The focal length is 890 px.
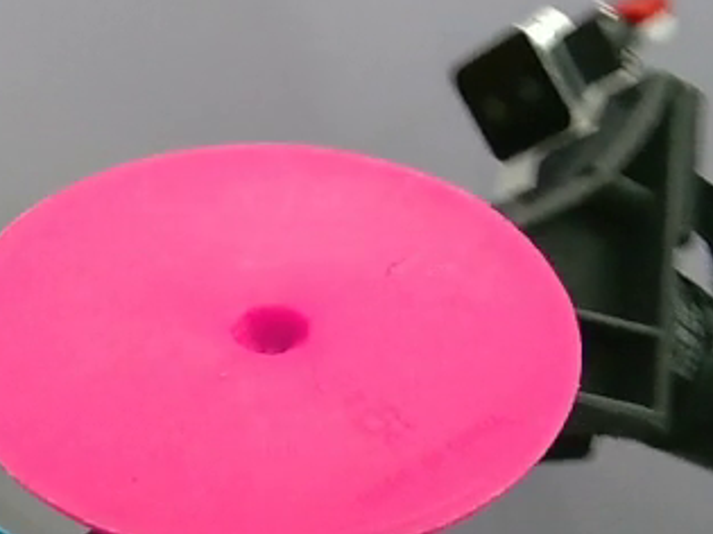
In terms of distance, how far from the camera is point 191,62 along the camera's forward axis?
60.5 centimetres

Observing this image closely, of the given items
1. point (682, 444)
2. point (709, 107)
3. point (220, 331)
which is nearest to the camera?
point (220, 331)

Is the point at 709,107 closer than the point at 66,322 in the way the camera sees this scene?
No

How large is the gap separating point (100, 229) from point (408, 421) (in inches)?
1.94

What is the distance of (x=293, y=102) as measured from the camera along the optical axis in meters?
0.60

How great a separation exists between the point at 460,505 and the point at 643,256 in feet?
0.53

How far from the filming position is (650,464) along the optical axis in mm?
669

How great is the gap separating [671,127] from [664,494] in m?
0.50

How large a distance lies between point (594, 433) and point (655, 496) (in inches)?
20.07

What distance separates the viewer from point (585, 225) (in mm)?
239

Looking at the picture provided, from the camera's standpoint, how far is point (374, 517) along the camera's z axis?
88 millimetres

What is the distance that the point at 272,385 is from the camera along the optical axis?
10.1 cm

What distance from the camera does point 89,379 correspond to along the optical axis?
0.321ft

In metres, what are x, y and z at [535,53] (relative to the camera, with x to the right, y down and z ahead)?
(0.060, -0.072, 0.315)

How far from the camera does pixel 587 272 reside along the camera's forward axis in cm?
23.5

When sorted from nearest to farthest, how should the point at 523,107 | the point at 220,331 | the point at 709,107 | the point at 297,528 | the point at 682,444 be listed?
the point at 297,528, the point at 220,331, the point at 682,444, the point at 523,107, the point at 709,107

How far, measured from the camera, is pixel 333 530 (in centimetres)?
8.6

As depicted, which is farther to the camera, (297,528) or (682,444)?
(682,444)

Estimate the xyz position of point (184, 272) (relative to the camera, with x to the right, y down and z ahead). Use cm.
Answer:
(-2.2, 0.1, 11.3)

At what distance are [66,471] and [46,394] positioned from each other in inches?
0.43

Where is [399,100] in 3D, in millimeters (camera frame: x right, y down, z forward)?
(27, -107, 592)

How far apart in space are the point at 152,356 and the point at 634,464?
0.63 metres
